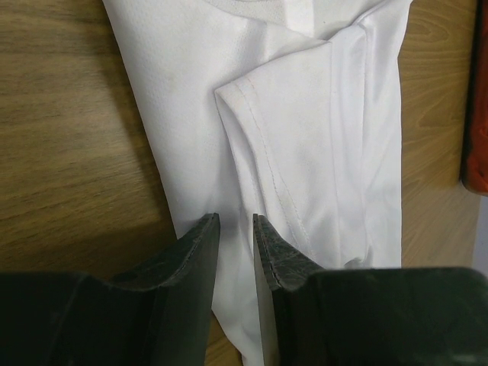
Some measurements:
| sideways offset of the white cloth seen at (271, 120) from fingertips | right by 2 cm |
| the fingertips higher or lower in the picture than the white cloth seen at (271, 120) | lower |
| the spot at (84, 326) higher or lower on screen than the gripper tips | lower |
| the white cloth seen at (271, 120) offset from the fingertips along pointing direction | 5 cm |
